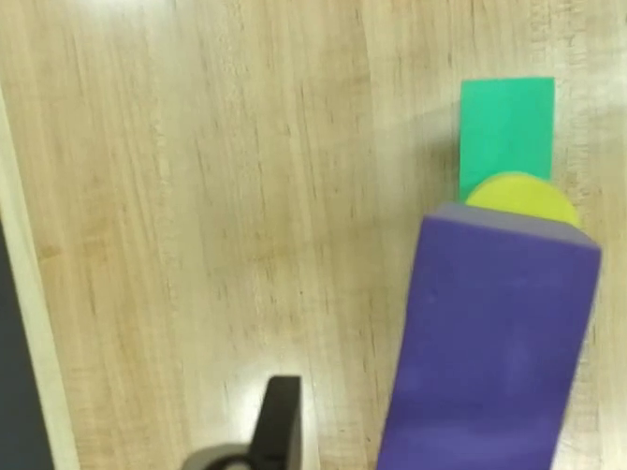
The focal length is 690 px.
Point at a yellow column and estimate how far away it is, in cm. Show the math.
Position in the image: (526, 196)
Edge pixels: (477, 185), (573, 206)
Apparent size = sqrt((573 - 477)**2 + (206 - 185)**2) = 98 px
True size ~ 3.0 cm
Distance from the camera = focal length * true size / apparent size = 690 * 3.0 / 98 = 21.1 cm
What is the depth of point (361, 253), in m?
0.378
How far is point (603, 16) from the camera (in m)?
0.329
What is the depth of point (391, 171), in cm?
36.4
